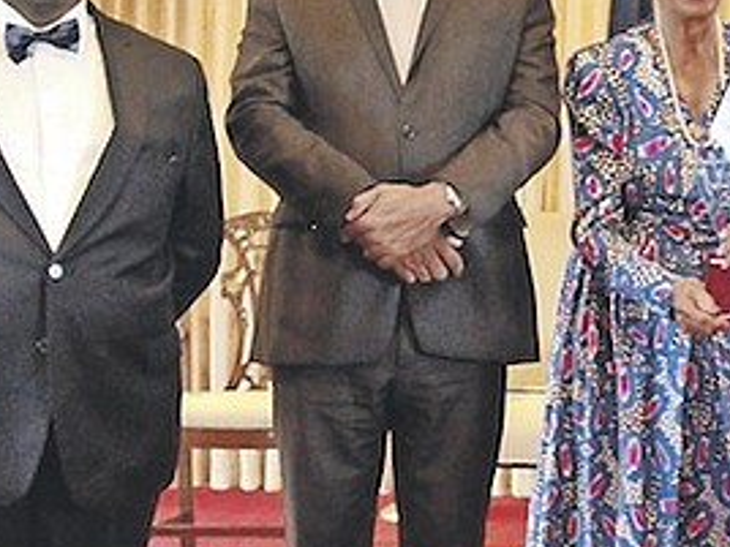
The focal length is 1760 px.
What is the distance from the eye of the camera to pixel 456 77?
8.24 feet

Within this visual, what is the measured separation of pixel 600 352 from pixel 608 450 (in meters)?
0.15

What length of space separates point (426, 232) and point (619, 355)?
0.38 meters

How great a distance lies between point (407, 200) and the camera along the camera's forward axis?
239 centimetres

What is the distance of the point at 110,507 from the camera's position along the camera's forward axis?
7.68ft

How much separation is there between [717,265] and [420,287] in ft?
1.39

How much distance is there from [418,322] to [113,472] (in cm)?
47

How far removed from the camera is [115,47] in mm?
2413

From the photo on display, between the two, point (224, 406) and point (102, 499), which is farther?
point (224, 406)

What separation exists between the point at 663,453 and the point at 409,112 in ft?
2.00

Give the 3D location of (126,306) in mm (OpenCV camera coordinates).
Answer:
(-311, 44, 2349)

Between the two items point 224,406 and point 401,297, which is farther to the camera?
point 224,406

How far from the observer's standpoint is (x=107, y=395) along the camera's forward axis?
2339 mm

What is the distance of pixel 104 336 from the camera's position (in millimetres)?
2332

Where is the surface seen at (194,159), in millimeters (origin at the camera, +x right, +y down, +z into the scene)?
(-231, -155, 2455)

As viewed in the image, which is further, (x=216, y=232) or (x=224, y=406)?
(x=224, y=406)

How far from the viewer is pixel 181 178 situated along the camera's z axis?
8.02 ft

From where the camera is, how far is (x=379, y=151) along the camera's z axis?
2.50 m

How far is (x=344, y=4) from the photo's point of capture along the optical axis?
8.31 feet

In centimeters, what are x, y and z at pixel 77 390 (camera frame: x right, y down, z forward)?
(-37, 15, 231)

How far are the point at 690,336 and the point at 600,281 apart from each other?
16 cm
